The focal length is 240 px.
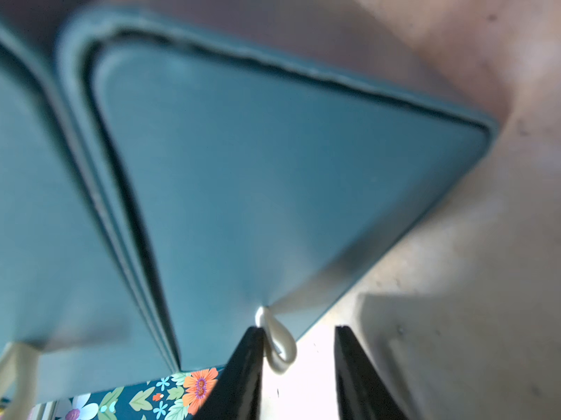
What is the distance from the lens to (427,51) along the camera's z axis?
2.79 inches

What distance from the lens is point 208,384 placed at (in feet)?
2.263

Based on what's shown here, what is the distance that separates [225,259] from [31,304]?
5.3 cm

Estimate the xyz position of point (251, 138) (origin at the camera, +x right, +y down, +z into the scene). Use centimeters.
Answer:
(-0.5, -1.3, 4.4)

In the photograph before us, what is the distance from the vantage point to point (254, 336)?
8.7 centimetres

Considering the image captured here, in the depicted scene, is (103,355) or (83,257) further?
(103,355)

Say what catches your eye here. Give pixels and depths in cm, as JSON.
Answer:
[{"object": "shut drawer", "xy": [276, 164], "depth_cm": 4.8}]

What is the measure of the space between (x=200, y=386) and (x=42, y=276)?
0.783 m

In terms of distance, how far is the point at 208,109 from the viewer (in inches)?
1.60

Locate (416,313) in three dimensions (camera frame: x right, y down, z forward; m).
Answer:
(0.044, 0.031, 0.074)

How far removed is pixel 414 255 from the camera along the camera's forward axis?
0.075m

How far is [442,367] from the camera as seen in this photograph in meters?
0.065

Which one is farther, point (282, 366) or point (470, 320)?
point (282, 366)

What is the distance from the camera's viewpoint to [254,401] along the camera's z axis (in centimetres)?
8.5

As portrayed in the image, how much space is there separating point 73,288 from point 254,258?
49 millimetres

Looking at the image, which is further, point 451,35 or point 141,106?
point 451,35

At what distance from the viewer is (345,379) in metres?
0.072

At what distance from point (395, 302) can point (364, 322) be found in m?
0.021
